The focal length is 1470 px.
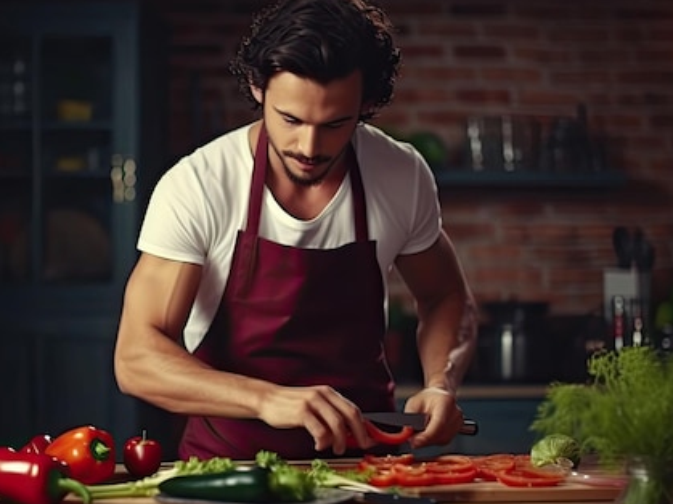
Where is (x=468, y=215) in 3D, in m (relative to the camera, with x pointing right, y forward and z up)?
(0.49, 5.49, 0.13)

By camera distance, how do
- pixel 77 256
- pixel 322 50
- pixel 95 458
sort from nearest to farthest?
pixel 95 458 → pixel 322 50 → pixel 77 256

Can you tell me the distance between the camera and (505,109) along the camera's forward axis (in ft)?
18.0

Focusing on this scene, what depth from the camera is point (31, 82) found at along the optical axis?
16.8 ft

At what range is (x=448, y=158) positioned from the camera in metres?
5.46

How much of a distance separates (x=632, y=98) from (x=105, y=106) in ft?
6.41

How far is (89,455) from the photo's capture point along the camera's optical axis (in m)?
2.41

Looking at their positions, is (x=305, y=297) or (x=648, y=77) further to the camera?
(x=648, y=77)

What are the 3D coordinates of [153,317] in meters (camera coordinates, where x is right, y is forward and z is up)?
(-0.36, 2.91, -0.13)

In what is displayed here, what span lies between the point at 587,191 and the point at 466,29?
75 cm

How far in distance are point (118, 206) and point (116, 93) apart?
394mm

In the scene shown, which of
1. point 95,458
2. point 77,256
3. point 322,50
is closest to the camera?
point 95,458

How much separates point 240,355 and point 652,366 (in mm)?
1229

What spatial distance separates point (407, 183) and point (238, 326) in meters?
0.49

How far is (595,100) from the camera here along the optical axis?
550cm

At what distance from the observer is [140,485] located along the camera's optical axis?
90.3 inches

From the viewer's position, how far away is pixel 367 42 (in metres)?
2.98

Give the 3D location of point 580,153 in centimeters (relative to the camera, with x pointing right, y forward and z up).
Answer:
(89, 536, 36)

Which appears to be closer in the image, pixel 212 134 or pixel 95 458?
pixel 95 458

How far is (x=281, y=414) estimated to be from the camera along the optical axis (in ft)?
8.41

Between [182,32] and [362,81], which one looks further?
[182,32]

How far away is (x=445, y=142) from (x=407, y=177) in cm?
227

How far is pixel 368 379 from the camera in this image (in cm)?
315
